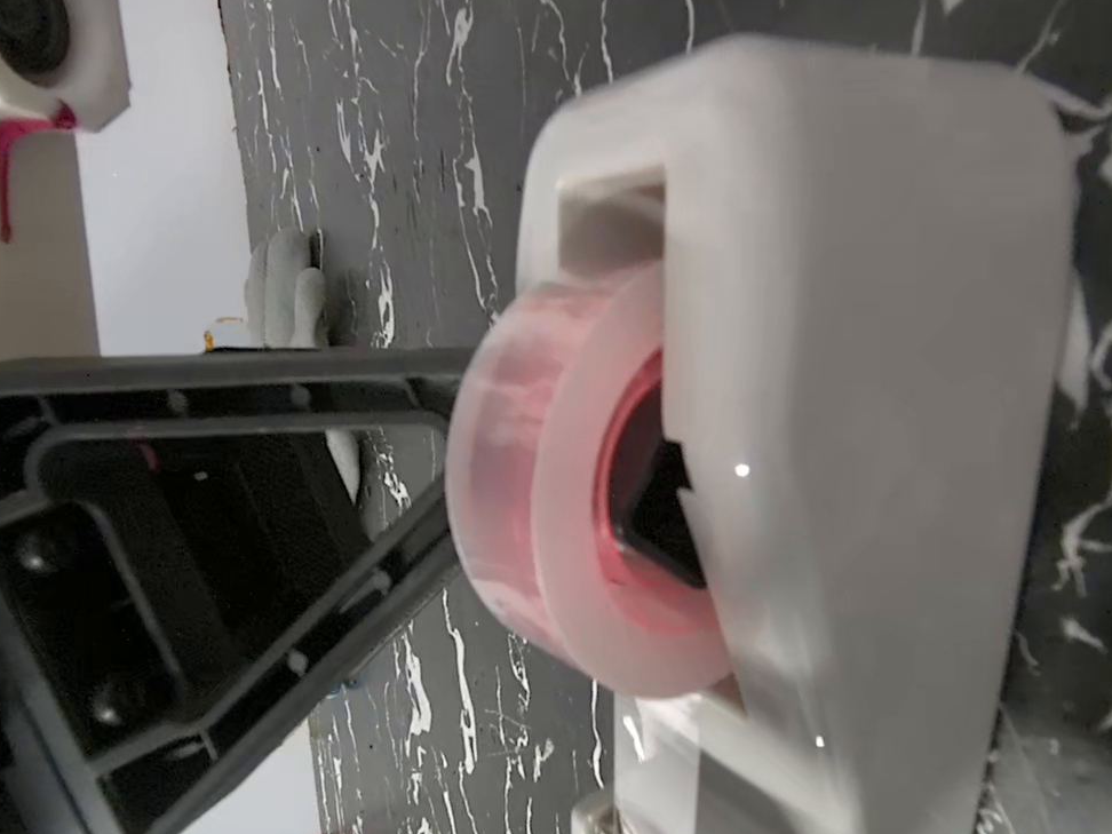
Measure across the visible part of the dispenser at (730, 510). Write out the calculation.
True size ≈ 7.4 cm
Endpoints: (446, 459), (1023, 564)
Size in the image = √((1023 - 446)² + (564 - 459)²) = 586 px
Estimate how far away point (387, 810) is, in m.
0.393
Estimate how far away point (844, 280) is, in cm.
7.7
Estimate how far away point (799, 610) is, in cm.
8.5
